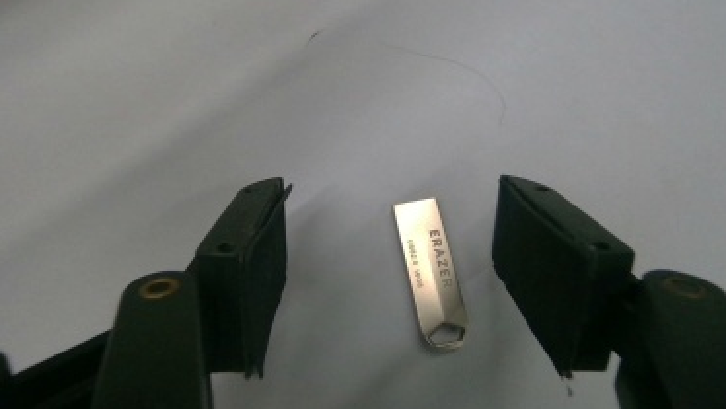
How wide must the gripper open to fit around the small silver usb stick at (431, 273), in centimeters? ~1.2 centimeters
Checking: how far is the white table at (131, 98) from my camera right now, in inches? ~5.1 inches
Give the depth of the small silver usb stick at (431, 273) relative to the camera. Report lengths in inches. ~4.3 inches
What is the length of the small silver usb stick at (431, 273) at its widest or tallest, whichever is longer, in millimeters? ~38 millimeters
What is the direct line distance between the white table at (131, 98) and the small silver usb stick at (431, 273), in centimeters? ~10.3 centimeters
